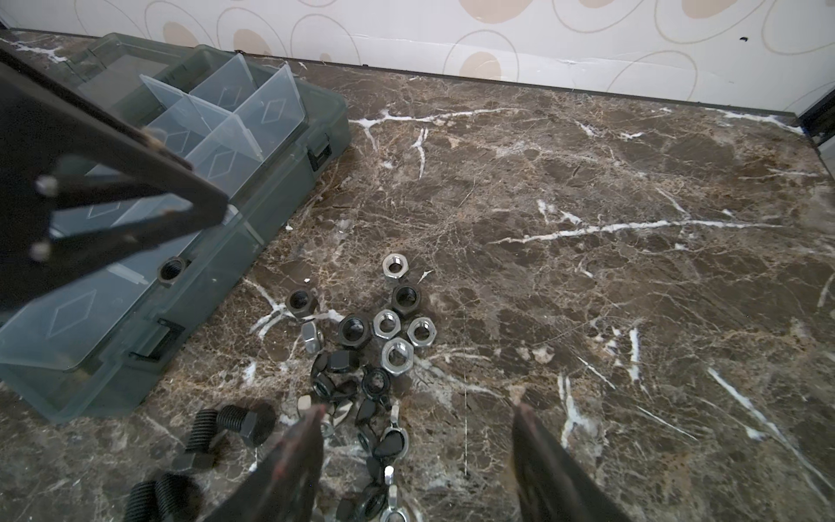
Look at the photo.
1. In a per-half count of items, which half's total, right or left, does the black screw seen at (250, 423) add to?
left
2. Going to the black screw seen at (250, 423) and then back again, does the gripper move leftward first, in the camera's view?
yes
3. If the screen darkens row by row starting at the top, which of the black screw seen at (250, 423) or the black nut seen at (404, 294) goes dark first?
the black nut
